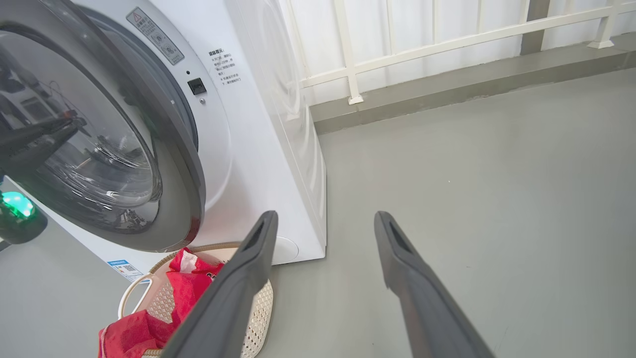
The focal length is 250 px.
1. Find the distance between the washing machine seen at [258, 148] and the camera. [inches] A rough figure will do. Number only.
17
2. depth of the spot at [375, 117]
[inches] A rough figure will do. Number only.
48
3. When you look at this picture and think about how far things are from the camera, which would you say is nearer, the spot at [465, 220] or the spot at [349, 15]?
spot at [465, 220]
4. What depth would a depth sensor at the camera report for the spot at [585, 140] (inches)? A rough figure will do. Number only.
29
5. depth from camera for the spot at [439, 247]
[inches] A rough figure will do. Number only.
24
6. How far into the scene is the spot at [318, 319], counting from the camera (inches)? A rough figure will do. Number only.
21
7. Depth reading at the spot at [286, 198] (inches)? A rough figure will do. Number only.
20
